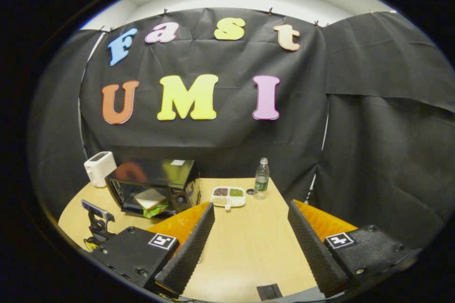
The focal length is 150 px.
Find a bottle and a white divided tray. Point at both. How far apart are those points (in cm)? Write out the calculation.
Bottle: pixel (262, 173), depth ~ 61.9 cm
White divided tray: pixel (220, 193), depth ~ 64.2 cm
Offset across the image ~ 21.6 cm
Depth offset = 64.2 - 61.9 = 2.3 cm
Total distance = sqrt(offset across the image**2 + depth offset**2) = sqrt(21.6**2 + 2.3**2) = 21.7 cm
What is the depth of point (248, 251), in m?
0.35
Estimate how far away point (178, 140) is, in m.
0.81
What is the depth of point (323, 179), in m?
0.95
